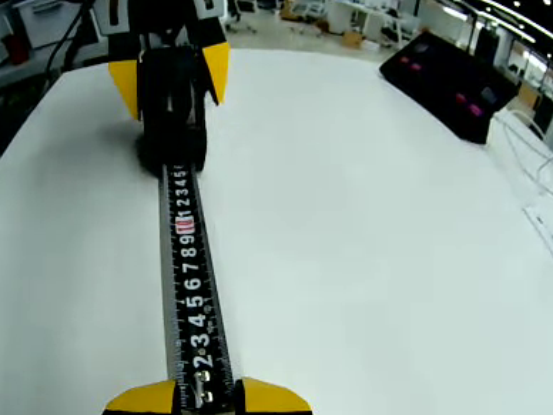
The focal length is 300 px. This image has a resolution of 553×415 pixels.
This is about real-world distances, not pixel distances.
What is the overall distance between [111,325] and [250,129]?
212 millimetres

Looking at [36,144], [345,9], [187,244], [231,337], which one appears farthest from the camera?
[345,9]

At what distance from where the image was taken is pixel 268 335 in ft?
0.465

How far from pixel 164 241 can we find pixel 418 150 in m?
0.281

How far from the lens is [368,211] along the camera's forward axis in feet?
0.724

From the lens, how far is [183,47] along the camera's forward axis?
18.8 centimetres

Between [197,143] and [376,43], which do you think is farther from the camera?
[376,43]

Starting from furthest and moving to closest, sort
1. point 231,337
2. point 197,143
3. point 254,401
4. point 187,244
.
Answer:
point 197,143, point 187,244, point 231,337, point 254,401

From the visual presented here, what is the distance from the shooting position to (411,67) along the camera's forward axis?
0.462m

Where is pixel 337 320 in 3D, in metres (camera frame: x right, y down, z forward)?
(0.035, 0.059, 0.154)

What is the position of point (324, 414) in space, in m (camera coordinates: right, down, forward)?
(0.028, 0.094, 0.117)

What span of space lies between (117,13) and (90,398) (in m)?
0.244

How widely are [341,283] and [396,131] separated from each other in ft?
0.766

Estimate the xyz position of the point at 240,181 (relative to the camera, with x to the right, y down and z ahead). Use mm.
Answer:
(-27, -19, 223)

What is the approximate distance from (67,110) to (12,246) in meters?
0.226

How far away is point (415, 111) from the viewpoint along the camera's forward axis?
15.68 inches

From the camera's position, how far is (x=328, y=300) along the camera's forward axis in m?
0.162

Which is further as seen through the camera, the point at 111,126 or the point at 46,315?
the point at 111,126

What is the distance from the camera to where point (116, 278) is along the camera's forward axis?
149 millimetres

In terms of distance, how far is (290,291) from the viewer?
0.533 ft

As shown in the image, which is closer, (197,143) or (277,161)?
(197,143)

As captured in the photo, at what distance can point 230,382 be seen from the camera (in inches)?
4.29

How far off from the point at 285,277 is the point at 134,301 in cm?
8.5
